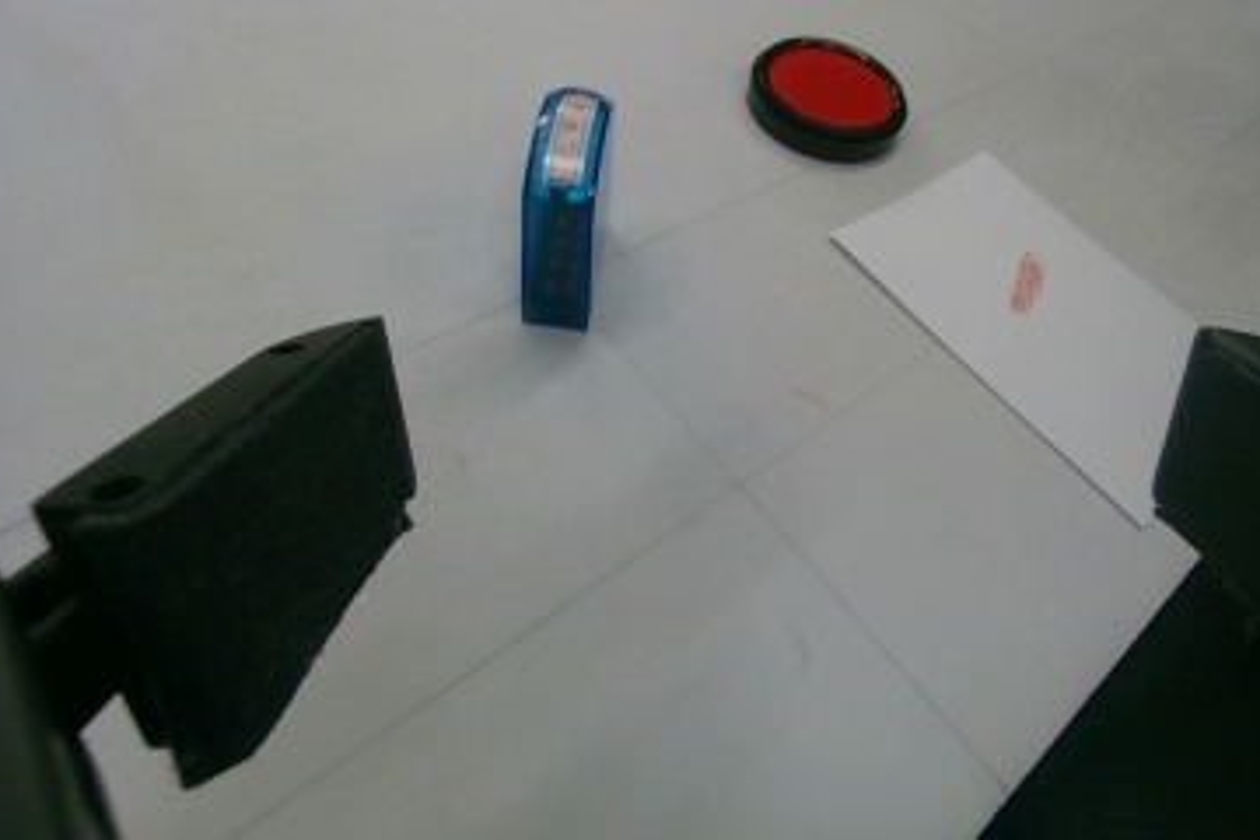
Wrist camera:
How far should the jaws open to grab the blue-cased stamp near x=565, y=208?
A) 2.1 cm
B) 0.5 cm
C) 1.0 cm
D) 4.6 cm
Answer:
A)
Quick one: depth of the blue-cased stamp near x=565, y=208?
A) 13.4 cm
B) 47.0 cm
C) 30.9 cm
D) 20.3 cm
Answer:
D)
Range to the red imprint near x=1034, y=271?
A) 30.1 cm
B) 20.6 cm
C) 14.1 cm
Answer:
A)
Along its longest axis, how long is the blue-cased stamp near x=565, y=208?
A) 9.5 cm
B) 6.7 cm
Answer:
B)
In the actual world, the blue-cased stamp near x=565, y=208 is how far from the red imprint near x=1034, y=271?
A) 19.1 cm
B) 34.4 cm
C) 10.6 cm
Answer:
A)
